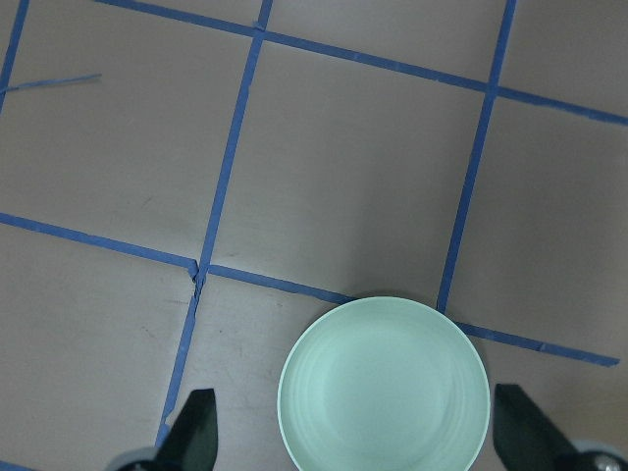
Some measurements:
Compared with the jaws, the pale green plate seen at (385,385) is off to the right.
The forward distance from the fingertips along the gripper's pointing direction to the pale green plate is 0.278 m.
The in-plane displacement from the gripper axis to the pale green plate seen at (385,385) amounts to 0.053 m right and 0.121 m down.
